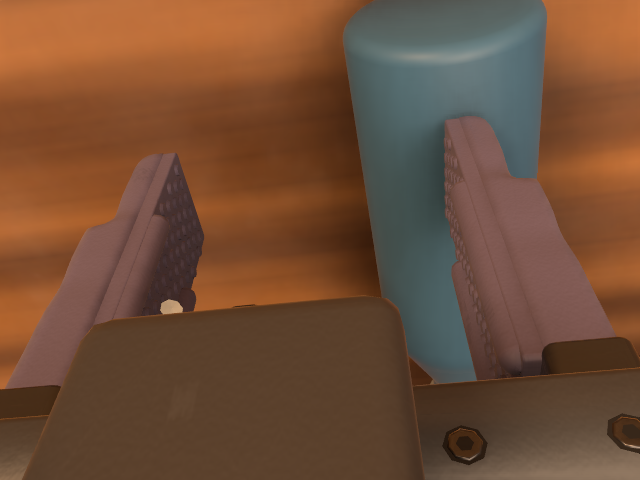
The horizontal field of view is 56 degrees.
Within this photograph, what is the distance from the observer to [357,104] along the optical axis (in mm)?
162

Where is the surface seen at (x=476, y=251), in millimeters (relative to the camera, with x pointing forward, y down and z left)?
(108, 2, -28)

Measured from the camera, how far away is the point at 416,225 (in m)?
0.170

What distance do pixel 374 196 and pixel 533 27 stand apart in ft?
0.204

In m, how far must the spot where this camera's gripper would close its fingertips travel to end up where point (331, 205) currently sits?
0.067

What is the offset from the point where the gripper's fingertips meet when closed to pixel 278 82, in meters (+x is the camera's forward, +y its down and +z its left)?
(0.036, -0.036, 0.012)

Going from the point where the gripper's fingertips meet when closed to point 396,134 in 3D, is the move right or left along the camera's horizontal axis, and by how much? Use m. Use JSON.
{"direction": "right", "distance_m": 0.021}

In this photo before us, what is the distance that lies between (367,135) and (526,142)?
0.137 feet

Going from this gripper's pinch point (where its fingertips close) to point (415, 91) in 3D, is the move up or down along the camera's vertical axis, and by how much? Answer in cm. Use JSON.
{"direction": "up", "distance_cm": 2.0}

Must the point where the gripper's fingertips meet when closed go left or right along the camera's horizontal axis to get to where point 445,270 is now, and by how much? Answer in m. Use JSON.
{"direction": "right", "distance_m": 0.038}

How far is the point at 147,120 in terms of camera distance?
0.202 m

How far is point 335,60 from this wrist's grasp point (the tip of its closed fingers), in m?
0.053

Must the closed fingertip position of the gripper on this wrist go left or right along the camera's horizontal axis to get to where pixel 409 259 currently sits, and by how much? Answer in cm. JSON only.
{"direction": "right", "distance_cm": 2.8}

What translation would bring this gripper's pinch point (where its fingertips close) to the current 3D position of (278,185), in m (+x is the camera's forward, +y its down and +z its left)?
(0.061, -0.005, 0.014)

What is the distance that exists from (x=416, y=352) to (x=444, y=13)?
11.2 centimetres

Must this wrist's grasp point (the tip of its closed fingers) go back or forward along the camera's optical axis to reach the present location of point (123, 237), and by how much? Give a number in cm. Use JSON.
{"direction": "back", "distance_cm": 3.4}

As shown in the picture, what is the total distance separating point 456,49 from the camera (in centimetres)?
13.6

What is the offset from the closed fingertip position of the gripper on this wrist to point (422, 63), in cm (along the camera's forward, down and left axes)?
(-1.9, -2.5, -2.5)

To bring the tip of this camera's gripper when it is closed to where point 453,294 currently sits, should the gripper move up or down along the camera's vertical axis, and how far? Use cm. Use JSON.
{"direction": "down", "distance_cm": 3.2}

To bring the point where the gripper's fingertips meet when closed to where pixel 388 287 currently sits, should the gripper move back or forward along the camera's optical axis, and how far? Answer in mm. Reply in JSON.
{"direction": "forward", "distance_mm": 42}
